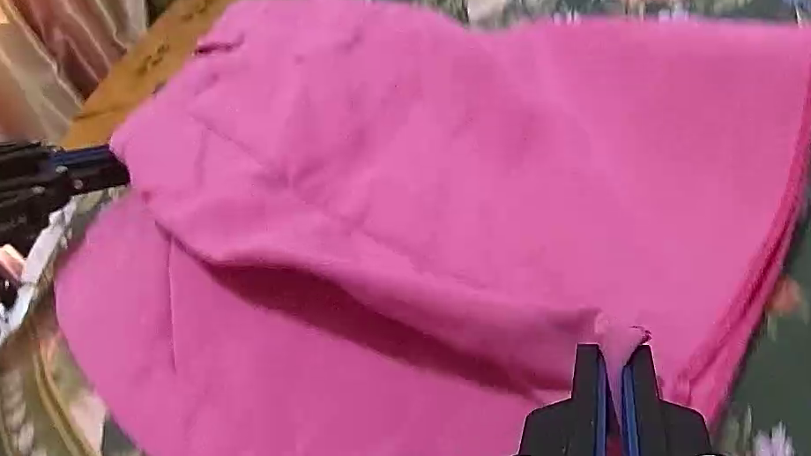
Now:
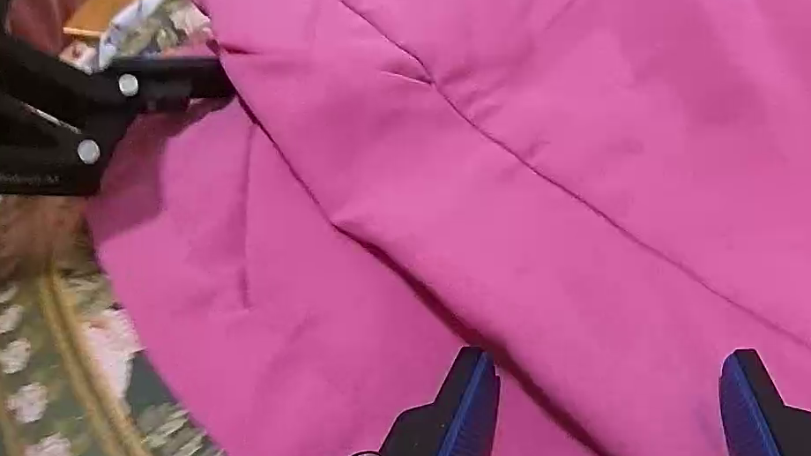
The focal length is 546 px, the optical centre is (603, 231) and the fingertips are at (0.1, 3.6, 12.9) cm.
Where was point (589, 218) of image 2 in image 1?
[409, 261]
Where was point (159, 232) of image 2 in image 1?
[112, 335]
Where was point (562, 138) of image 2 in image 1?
[389, 202]
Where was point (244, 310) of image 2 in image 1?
[173, 375]
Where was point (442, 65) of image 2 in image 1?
[293, 169]
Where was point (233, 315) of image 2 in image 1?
[166, 380]
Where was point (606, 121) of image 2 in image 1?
[425, 178]
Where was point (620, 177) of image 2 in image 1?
[437, 222]
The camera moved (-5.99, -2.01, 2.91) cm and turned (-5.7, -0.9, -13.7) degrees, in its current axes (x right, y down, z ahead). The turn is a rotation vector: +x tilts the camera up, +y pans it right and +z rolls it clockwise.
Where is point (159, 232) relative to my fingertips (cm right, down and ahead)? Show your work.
Match in image 1: (112, 335)
Lens distortion: too large to triangulate
Depth ≈ 11.4 cm
Right of the camera ≈ -12.3 cm
Down from the camera ≈ 0.0 cm
Offset = (right, down, depth) - fingertips = (-12.3, 0.0, 11.4) - (0.1, 3.6, 12.9) = (-12.4, -3.6, -1.5) cm
Would the fingertips close on that exact spot? no
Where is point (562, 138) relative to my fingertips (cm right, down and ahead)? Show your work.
Match in image 1: (389, 202)
Lens distortion: too large to triangulate
Depth ≈ 16.2 cm
Right of the camera = (x - centre x) · depth / focal length = (562 - 603) · 16.2 / 546 = -1.2 cm
Down from the camera = (y - centre y) · depth / focal length = (138 - 231) · 16.2 / 546 = -2.8 cm
Offset = (right, down, depth) - fingertips = (-1.2, -2.8, 16.2) - (0.1, 3.6, 12.9) = (-1.3, -6.4, 3.3) cm
Would the fingertips close on that exact spot? no
